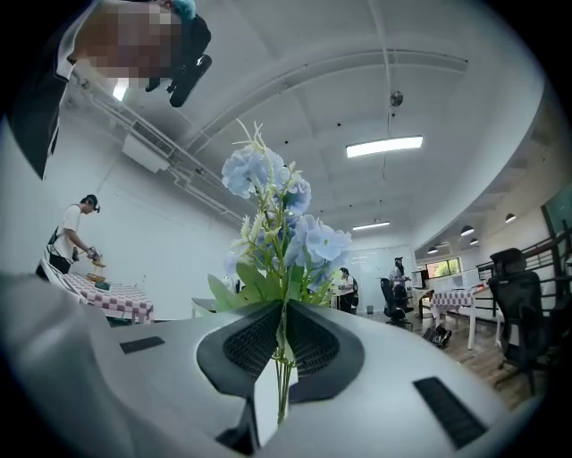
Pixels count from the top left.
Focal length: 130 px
What's the range from the camera to point (223, 157)?
A. 1.57 metres
B. 2.74 metres
C. 4.78 metres
B.

Work out how far point (282, 129) is from the camera's viewpoint.
A. 3.37 metres
B. 2.19 metres
C. 1.42 metres
D. 0.92 metres
B.

Camera distance of point (206, 233)?
A. 1.60 metres
B. 6.68 metres
C. 3.27 metres
C.

Between point (394, 197) and point (352, 166), what's closest to the camera?
A. point (394, 197)
B. point (352, 166)
B.

